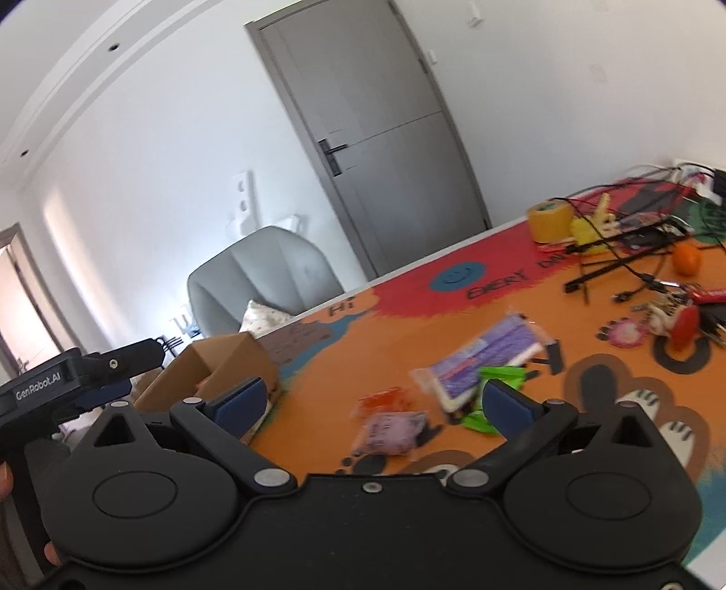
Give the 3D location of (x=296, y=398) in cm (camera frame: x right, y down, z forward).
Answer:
(-10.3, 13.3, 43.5)

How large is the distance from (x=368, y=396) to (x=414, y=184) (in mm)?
1838

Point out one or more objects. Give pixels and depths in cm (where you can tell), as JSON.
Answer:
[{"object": "orange sachet", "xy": [384, 402], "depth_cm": 32.7}, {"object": "box", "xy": [218, 368]}, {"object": "orange ball", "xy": [685, 261]}]

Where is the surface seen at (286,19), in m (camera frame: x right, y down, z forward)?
(-0.520, -1.696, 1.480)

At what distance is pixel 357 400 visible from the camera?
1.249ft

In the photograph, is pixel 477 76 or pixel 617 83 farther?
pixel 477 76

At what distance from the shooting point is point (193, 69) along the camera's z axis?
5.060ft

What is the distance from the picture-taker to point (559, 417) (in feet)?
0.249

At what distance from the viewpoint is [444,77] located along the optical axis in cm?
155.1

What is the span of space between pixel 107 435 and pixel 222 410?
0.129 ft

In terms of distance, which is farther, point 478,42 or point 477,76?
point 477,76

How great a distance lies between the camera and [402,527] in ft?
0.148

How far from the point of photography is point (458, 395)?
294 millimetres

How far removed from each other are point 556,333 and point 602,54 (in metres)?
0.723

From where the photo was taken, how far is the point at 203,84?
5.244 ft

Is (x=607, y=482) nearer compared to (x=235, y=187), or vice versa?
(x=607, y=482)

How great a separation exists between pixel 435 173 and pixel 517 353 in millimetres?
1862

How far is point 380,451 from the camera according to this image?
283 mm
